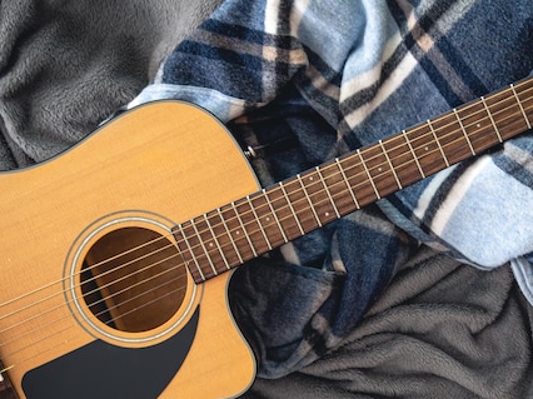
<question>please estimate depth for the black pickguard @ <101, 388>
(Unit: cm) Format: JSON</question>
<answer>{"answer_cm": 101.2}</answer>
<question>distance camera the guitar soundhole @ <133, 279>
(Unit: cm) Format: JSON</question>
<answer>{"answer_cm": 105.6}</answer>
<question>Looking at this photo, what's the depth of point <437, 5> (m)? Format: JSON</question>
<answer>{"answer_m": 1.067}</answer>
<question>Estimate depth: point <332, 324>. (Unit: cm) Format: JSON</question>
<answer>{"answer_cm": 112.2}</answer>
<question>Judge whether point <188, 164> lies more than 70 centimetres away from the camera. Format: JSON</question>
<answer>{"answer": true}</answer>
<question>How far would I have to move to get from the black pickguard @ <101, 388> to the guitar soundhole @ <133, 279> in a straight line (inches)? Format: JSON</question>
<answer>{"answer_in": 4.4}</answer>
